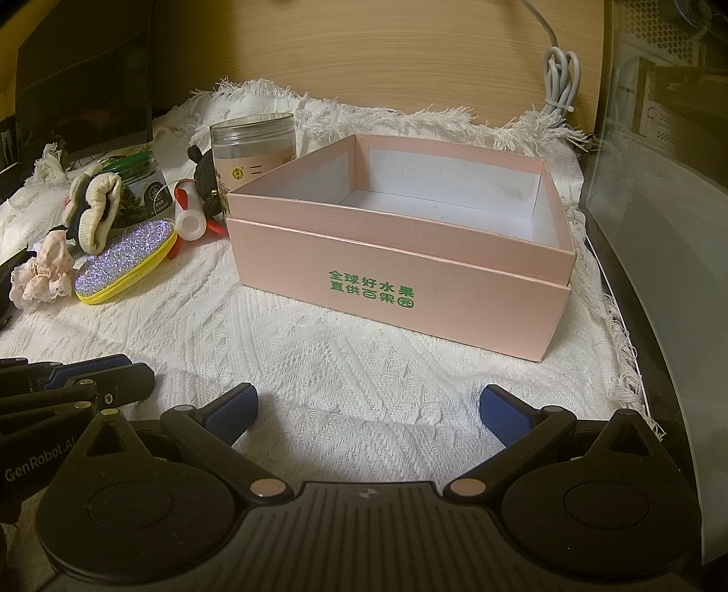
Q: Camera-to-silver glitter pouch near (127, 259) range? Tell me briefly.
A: Somewhere near 21.9 centimetres.
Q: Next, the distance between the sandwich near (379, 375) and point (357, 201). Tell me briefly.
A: I can't see the sandwich here.
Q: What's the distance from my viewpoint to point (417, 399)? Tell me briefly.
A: The camera is 15.5 centimetres from point (417, 399).
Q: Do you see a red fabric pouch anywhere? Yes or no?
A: No.
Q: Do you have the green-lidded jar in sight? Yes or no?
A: Yes.
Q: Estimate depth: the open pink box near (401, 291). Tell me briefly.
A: The open pink box near (401, 291) sits about 17.8 centimetres away.
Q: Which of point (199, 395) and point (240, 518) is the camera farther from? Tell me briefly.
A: Point (199, 395) is further.
